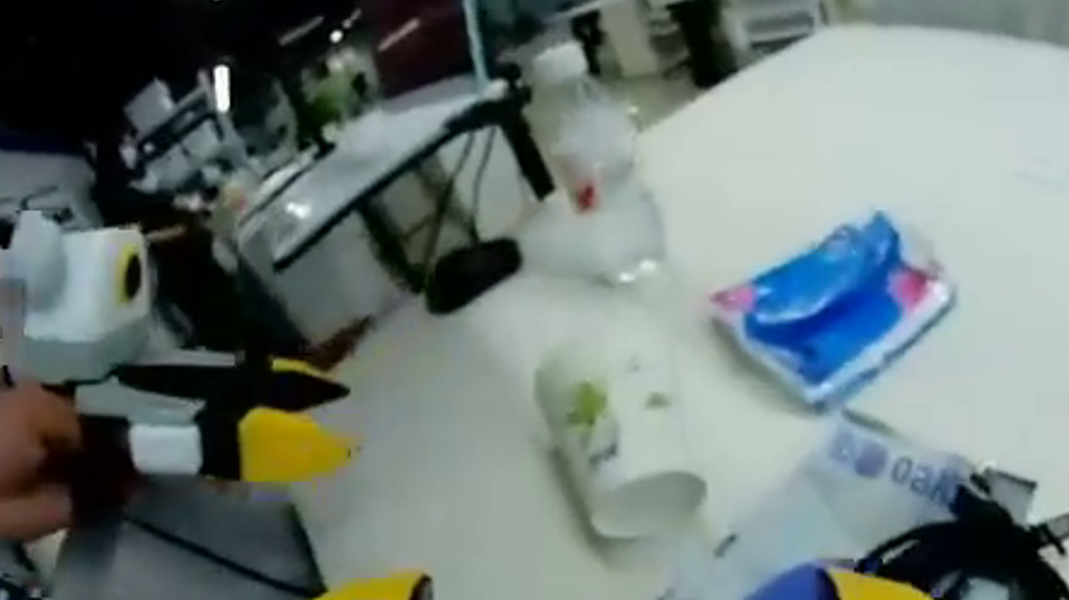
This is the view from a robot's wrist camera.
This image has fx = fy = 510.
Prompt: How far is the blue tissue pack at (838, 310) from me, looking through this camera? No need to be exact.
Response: 26 cm

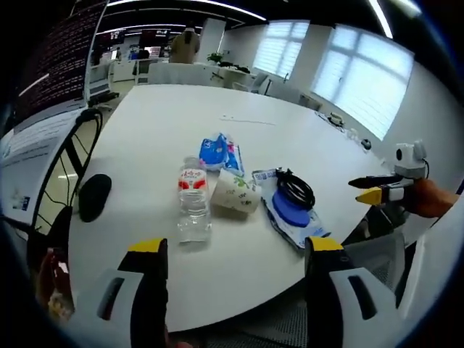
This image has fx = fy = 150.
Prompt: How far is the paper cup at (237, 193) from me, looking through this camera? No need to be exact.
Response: 25 cm

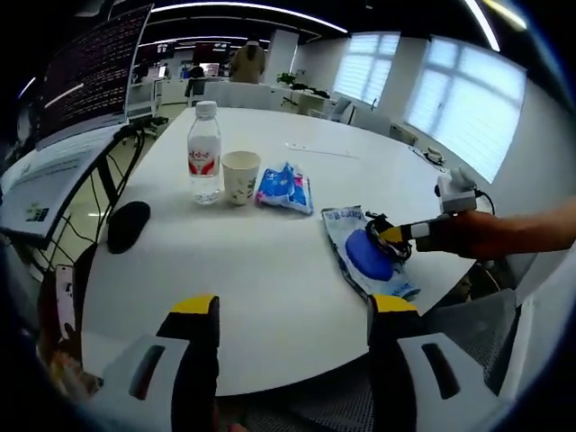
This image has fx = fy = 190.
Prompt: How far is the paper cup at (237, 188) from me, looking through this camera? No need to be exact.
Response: 31 cm

